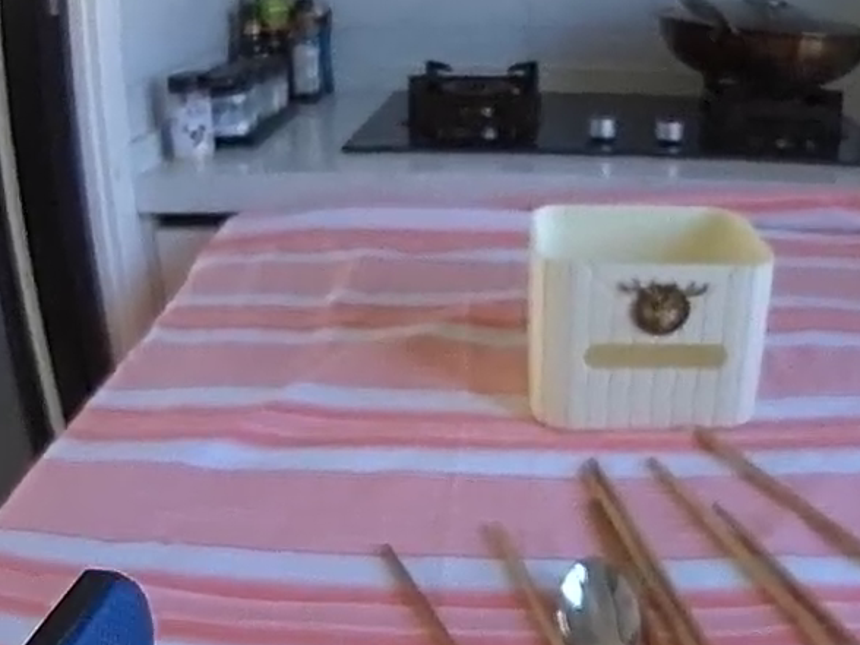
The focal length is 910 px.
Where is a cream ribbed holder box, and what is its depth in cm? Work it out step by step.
Location: (645, 300)
Endpoints: (530, 317), (767, 317)
Span in the image = 767 − 530 = 237 px
Actual span ≈ 15.9 cm
Distance from the camera = focal length × actual span ÷ span in the image = 910 × 15.9 ÷ 237 = 61.1 cm
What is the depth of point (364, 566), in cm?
48.9
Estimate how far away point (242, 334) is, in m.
0.757
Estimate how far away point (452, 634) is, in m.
0.441
